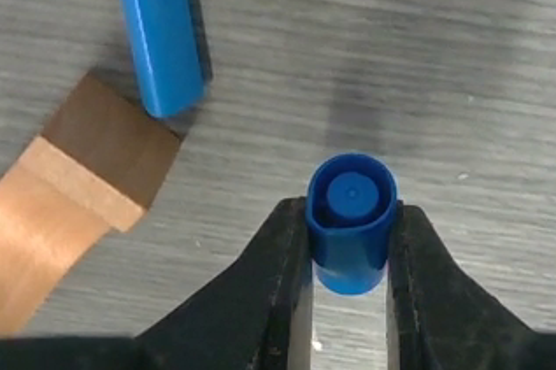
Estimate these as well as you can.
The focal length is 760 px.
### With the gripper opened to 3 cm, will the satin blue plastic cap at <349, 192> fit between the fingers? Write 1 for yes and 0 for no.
1

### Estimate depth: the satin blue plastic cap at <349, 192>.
The z-distance from the camera to the satin blue plastic cap at <349, 192> is 12.9 cm.

